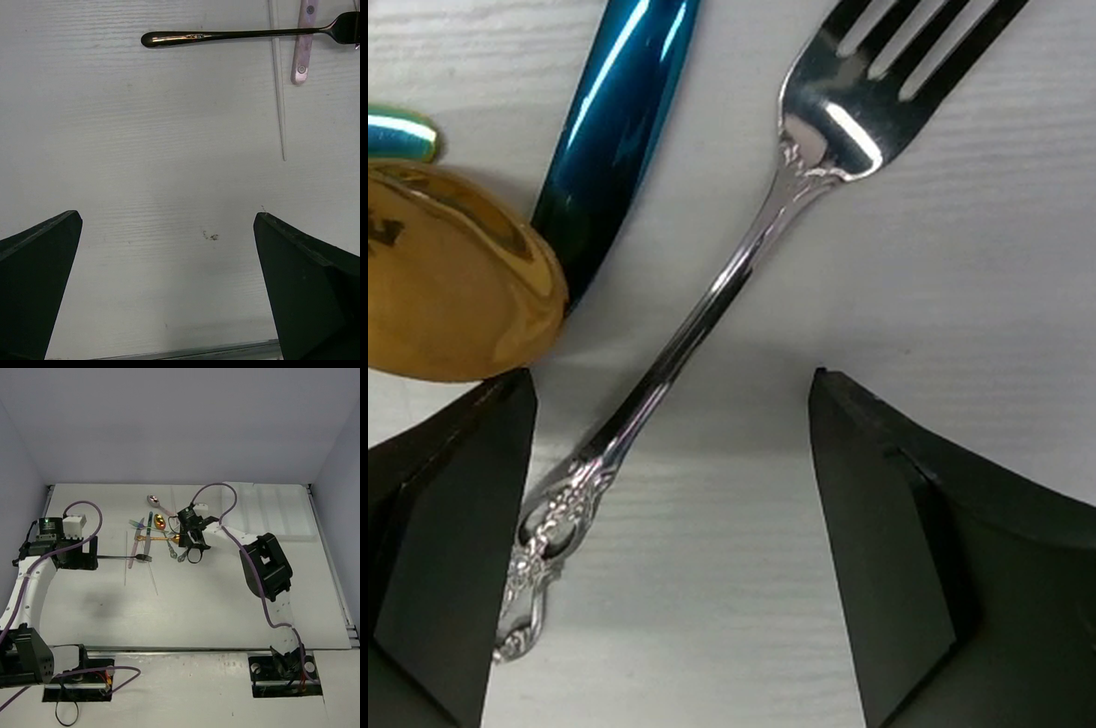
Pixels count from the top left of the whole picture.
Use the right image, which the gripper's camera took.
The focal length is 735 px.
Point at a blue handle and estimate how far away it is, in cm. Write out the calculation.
Position in the image: (637, 48)
Edges: (593, 42), (680, 78)
Size in pixels = sqrt((680 - 593)^2 + (78 - 42)^2) = 94 px
Actual size ≈ 1.7 cm
Distance from the camera = focal length * actual size / size in pixels = 735 * 1.7 / 94 = 13.3 cm
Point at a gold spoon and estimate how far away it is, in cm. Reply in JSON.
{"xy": [422, 269], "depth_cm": 11.8}
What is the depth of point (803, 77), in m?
0.135
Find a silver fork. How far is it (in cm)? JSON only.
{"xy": [824, 121], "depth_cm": 13.7}
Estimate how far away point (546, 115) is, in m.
0.140
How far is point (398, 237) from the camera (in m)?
0.118
